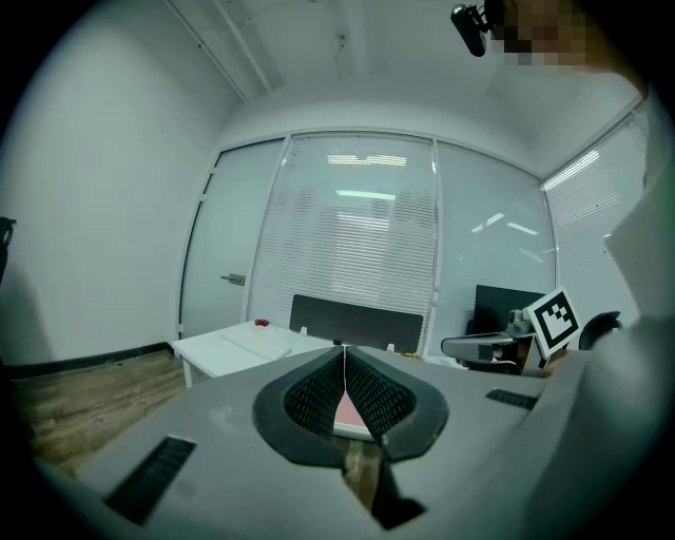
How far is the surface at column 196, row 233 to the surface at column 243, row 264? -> 73.5 cm
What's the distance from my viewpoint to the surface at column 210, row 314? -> 110.4 cm
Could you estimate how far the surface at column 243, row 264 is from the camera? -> 108.7 cm
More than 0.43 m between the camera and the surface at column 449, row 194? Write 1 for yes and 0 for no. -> 1
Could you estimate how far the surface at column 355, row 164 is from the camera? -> 104.0 cm
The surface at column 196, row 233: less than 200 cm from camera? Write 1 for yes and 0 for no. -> 1
